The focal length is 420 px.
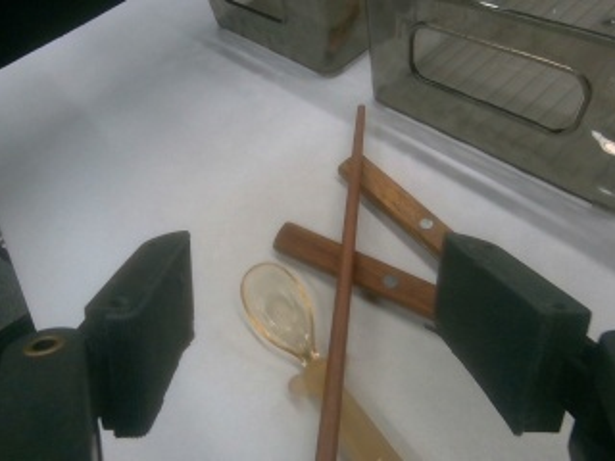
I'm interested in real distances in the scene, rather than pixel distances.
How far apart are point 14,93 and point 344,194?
339mm

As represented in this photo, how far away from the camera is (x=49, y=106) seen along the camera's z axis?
0.341 m

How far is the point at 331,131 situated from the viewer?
26.0 centimetres

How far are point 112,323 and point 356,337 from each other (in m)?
0.134

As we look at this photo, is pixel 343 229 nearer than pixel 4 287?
Yes

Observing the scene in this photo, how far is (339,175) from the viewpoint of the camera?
0.779 ft

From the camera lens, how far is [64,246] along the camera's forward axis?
0.245m

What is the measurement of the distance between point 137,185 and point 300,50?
145 mm

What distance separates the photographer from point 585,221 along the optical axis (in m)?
0.196

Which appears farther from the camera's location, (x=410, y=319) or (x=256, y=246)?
(x=256, y=246)

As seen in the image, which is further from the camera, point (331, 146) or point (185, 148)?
point (185, 148)

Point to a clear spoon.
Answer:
(281, 306)

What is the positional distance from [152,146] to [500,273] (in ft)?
0.846

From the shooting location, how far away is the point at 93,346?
0.213 feet

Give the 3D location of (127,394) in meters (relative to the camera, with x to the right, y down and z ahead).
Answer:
(-0.030, 0.027, 0.067)

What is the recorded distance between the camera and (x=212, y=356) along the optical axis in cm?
18.9

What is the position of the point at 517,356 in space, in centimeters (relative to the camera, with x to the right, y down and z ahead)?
(3.7, 2.2, 7.5)

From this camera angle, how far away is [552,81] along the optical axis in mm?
245
